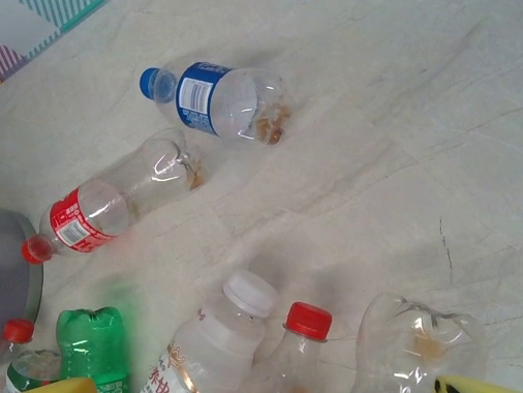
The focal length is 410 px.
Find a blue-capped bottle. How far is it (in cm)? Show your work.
Position in the image: (231, 103)
Edges: (211, 133), (219, 65)
Span in the image = √((219 - 211)² + (133 - 65)²) = 68 px
Physical span ≈ 5.3 cm
Depth = focal length · physical span / span in the image = 410 · 5.3 / 68 = 32.0 cm
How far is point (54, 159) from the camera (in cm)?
52.2
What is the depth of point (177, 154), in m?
0.35
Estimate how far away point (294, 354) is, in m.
0.29
